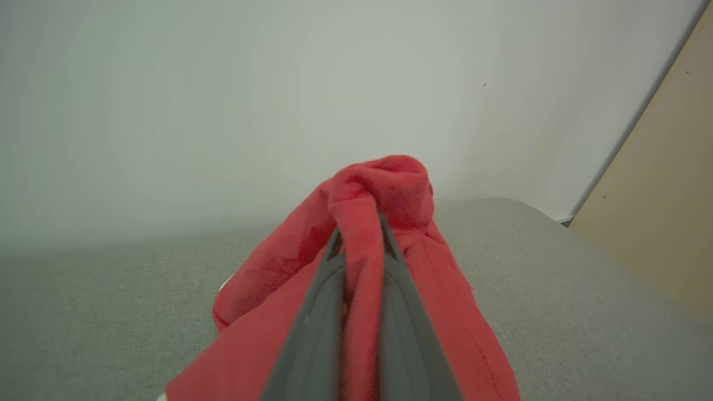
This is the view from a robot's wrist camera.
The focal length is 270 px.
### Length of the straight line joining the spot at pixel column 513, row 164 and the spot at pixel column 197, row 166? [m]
Estimated: 0.77 meters.

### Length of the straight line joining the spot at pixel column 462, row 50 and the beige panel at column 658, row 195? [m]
Estimated: 0.79 meters.

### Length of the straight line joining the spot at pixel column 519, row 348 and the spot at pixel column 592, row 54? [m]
Estimated: 0.79 meters.

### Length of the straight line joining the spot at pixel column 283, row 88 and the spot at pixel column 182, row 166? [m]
Estimated: 0.19 meters.

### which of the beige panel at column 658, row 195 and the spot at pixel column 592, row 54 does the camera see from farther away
The beige panel at column 658, row 195 is further.

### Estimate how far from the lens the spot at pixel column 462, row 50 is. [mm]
495 millimeters or so.

